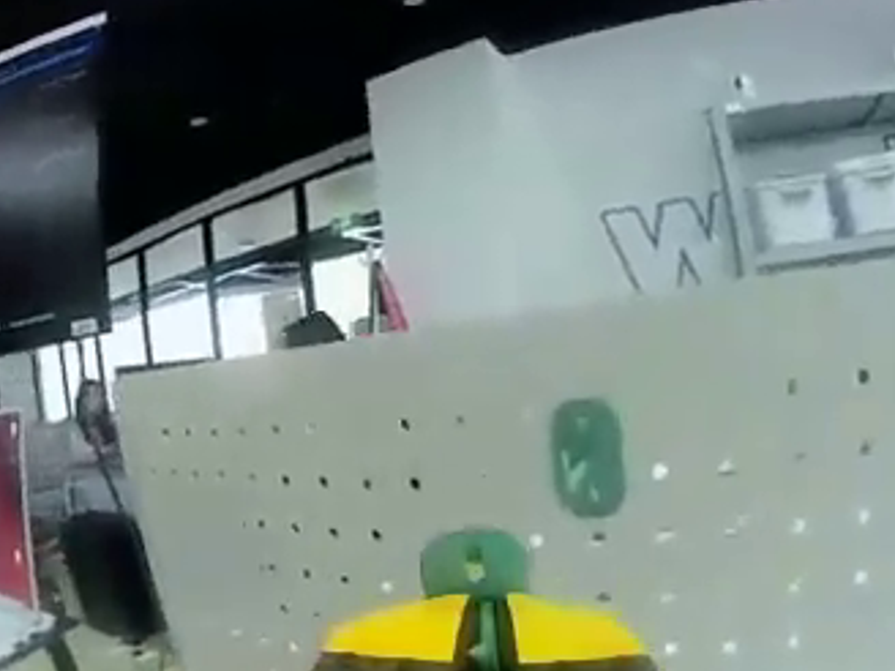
**Question:** Determine the physical width of the mounted hook at pixel (x=585, y=456). [inches] Roughly is fine. Answer in JSON.
**Answer:** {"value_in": 1}

**Question:** If you measured from the camera, would the green hook at pixel (x=473, y=563) or the mounted hook at pixel (x=585, y=456) be closer? Answer in JSON.
**Answer:** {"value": "green hook"}

